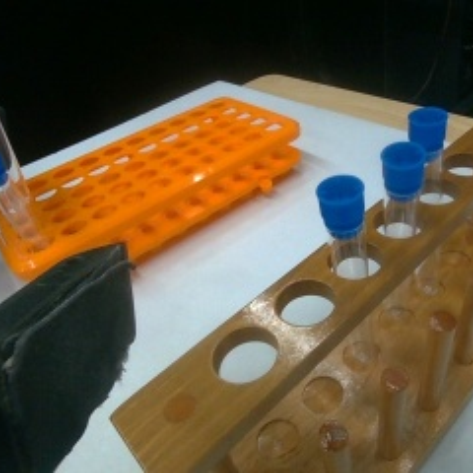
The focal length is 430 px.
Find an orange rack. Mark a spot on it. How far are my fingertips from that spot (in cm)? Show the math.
Where the fingertips would meet: at (330, 261), depth ≈ 11.2 cm
Orange rack: at (150, 184), depth ≈ 32.5 cm
Ahead = object depth − fingertip depth = 32.5 − 11.2 = 21.3 cm
Right of the fingertips ≈ -12.0 cm
Down from the fingertips ≈ -4.6 cm
Distance = √(ahead² + right² + down²) = √(21.3² + (-12.0)² + (-4.6)²) = 24.9 cm
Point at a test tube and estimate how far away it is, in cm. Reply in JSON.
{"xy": [339, 192], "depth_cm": 15.1}
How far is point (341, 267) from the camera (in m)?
0.17
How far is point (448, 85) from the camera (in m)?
1.55
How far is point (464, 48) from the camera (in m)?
1.54
